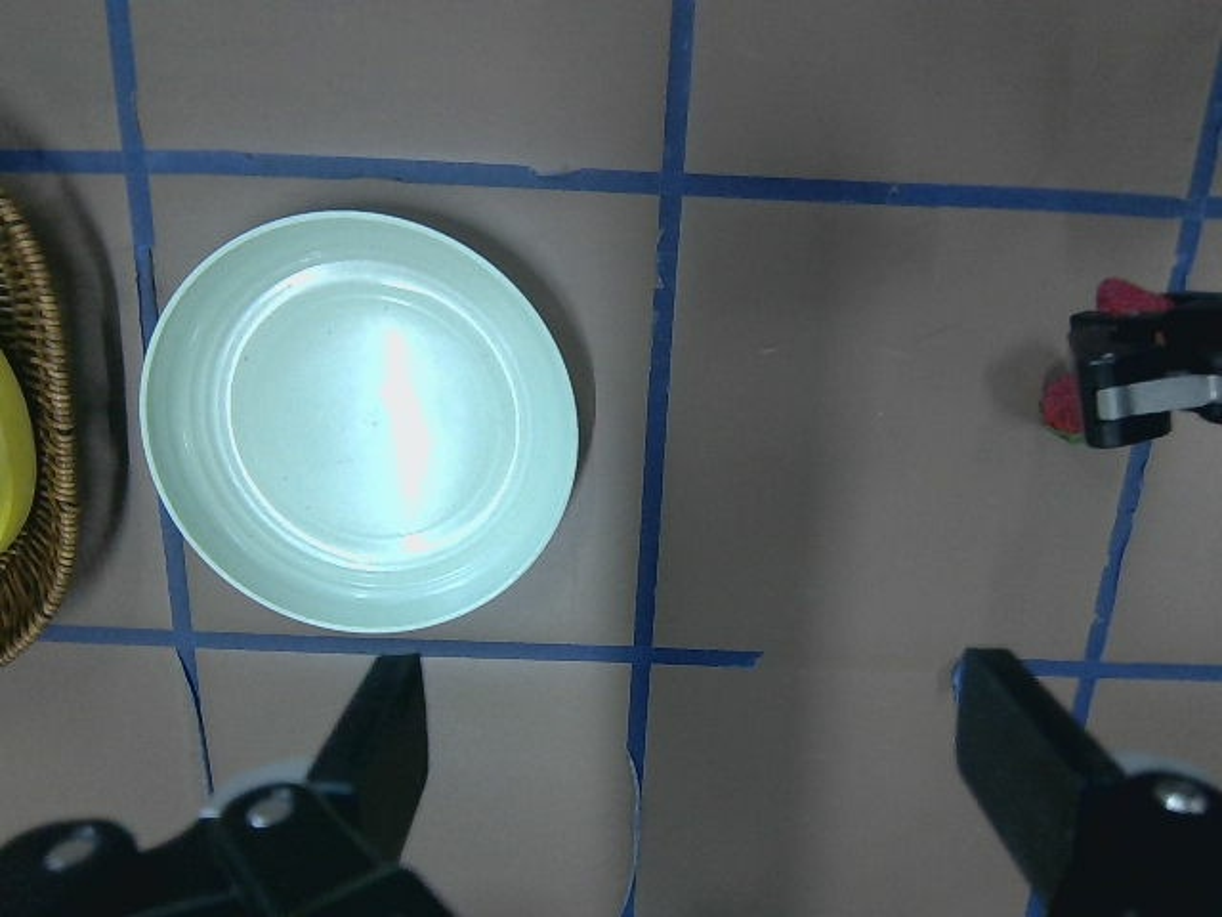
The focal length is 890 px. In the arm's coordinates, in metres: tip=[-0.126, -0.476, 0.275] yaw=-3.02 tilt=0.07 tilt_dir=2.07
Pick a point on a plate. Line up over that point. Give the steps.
Plate: pixel (358, 411)
Where the gripper would land: (646, 379)
Gap right in the image ~ -0.137 m
Gap up in the image ~ -0.011 m
Image right, in the arm's axes = (cos(yaw), sin(yaw)) = (cos(-3.02), sin(-3.02)) = (-0.993, -0.121)
Image up, in the arm's axes = (-sin(yaw), cos(yaw)) = (0.121, -0.993)
Move = gap right * image right + gap up * image up = -0.137 * (-0.993, -0.121) + (-0.011) * (0.121, -0.993) = (0.135, 0.028) m
Target = tip + move = (-0.126, -0.476) + (0.135, 0.028) = (0.009, -0.448) m
Length of the move = sqrt(0.135**2 + 0.028**2) = 0.138 m
Lined up before moving (within 0.02 m)? 0.138 >= 0.02, so no
